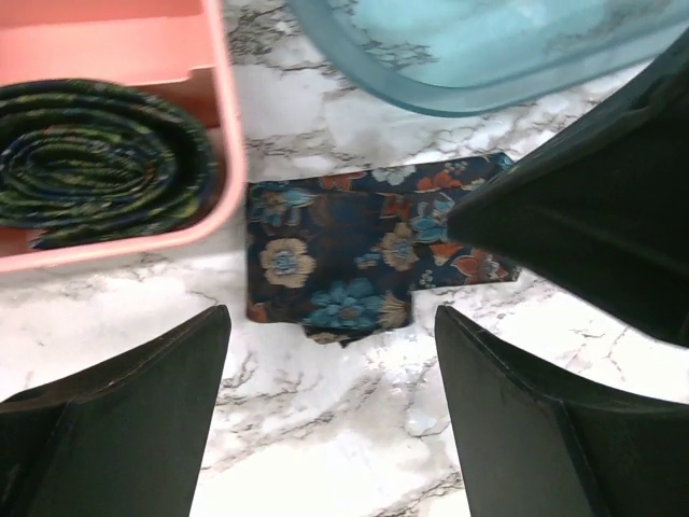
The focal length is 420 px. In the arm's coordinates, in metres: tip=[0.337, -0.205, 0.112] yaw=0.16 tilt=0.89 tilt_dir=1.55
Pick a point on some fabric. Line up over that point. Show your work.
Fabric: pixel (342, 245)
Going straight down, the gripper lands at: (312, 303)
Offset right in the image ≈ 0.013 m
Offset up in the image ≈ 0.027 m
Image right, in the arm's axes = (cos(yaw), sin(yaw)) = (cos(0.16), sin(0.16)) = (0.987, 0.159)
Image up, in the arm's axes = (-sin(yaw), cos(yaw)) = (-0.159, 0.987)
Move = offset right × image right + offset up × image up = 0.013 × (0.987, 0.159) + 0.027 × (-0.159, 0.987) = (0.009, 0.029) m
Goal = tip + move = (0.337, -0.205) + (0.009, 0.029) = (0.346, -0.176) m
Distance to move = √(0.009² + 0.029²) = 0.030 m
Lined up before moving (within 0.02 m)? 0.030 ≥ 0.02, so no
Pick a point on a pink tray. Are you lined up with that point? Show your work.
Pink tray: pixel (164, 47)
Going straight down, the gripper lands at: (312, 303)
Offset right in the image ≈ -0.074 m
Offset up in the image ≈ 0.134 m
Image right, in the arm's axes = (cos(yaw), sin(yaw)) = (cos(0.16), sin(0.16)) = (0.987, 0.159)
Image up, in the arm's axes = (-sin(yaw), cos(yaw)) = (-0.159, 0.987)
Move = offset right × image right + offset up × image up = -0.074 × (0.987, 0.159) + 0.134 × (-0.159, 0.987) = (-0.094, 0.120) m
Goal = tip + move = (0.337, -0.205) + (-0.094, 0.120) = (0.243, -0.085) m
Distance to move = √((-0.094)² + 0.120²) = 0.152 m
Lined up (within 0.02 m)? 0.152 ≥ 0.02, so no
